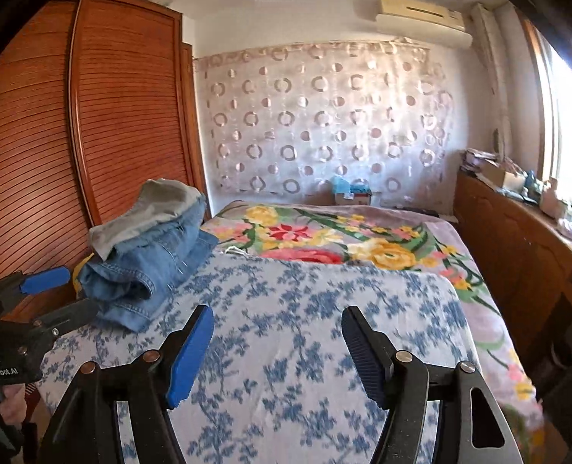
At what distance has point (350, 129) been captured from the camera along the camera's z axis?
188.0 cm

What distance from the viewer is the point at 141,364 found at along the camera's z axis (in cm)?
6.6

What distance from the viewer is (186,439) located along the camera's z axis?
0.176 metres

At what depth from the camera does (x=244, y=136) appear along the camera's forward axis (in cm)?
213.6

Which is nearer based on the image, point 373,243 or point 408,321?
point 408,321

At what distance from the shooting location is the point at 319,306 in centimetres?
37.9

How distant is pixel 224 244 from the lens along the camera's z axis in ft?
3.624

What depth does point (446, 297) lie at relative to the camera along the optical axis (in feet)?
1.180

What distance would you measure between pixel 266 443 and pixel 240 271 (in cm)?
33.9

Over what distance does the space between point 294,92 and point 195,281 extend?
6.373 feet

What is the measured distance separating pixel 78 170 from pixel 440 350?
1.134 metres

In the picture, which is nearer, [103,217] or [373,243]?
[103,217]

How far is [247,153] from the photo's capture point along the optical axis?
2205 millimetres

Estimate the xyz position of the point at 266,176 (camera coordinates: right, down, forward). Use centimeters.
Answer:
(-18.7, -53.1, 226.2)

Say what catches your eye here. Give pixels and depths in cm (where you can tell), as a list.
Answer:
- bright flowered blanket (329,237): 116.2 cm
- grey garment (153,210)

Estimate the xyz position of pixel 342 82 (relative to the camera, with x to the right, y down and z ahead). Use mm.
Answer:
(489, -1274, 1711)

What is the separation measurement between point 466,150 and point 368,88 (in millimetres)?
1002

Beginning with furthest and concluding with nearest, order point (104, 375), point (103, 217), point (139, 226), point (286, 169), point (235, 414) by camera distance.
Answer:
point (286, 169), point (103, 217), point (139, 226), point (235, 414), point (104, 375)
